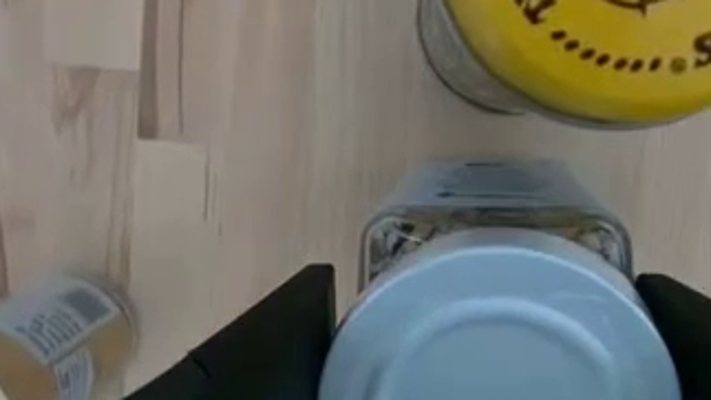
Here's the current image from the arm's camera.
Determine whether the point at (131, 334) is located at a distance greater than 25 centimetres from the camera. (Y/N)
Y
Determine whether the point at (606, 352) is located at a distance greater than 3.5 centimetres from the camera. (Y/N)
Y
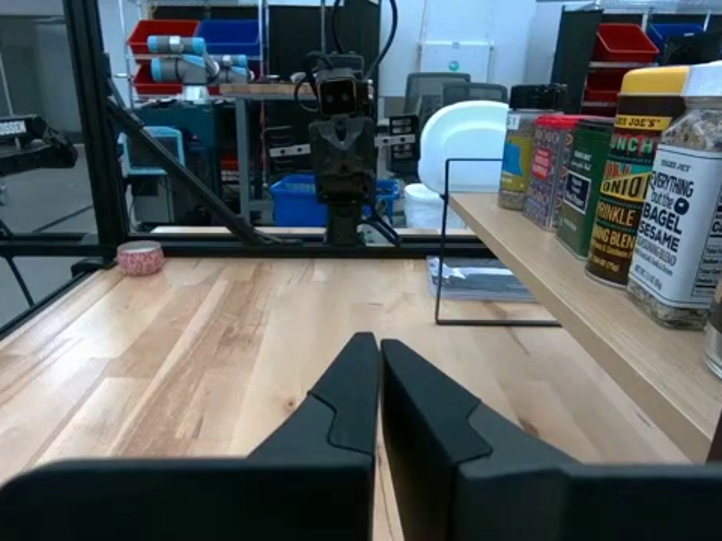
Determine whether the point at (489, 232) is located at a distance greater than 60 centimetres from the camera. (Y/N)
N
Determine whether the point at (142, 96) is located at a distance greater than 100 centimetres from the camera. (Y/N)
Y
